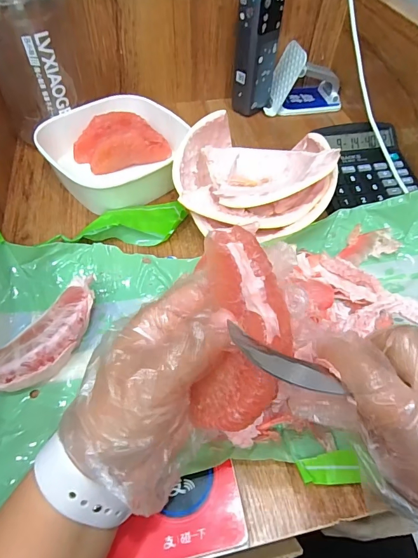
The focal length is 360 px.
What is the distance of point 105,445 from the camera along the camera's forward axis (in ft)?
0.536

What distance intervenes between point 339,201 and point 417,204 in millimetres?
81

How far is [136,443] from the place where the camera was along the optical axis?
0.164 meters

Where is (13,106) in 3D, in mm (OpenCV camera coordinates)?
(-260, -229, 478)

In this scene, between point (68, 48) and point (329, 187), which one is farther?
point (68, 48)

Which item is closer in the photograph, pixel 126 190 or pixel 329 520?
pixel 329 520

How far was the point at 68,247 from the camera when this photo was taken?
36.2cm

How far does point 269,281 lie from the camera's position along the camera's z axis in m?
0.183

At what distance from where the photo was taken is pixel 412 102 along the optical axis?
0.440 metres

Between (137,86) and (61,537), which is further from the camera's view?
(137,86)

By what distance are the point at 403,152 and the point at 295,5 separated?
268mm

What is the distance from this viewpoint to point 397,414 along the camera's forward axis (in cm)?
15.7

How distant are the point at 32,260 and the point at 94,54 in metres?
0.341

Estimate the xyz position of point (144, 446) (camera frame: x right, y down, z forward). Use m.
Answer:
(-0.030, 0.077, 0.165)

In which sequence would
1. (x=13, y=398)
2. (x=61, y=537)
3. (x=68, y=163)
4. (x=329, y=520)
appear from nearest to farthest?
1. (x=61, y=537)
2. (x=329, y=520)
3. (x=13, y=398)
4. (x=68, y=163)

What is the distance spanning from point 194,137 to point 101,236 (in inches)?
5.96

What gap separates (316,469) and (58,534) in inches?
6.35

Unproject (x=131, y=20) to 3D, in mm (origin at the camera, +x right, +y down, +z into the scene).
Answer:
(-105, -352, 488)

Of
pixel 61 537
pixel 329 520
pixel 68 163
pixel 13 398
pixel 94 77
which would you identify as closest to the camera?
pixel 61 537

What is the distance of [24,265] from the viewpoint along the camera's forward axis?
0.352 m

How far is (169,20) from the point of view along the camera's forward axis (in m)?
0.499

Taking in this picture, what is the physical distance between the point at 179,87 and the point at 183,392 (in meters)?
0.544

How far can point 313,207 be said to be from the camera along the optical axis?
373 mm
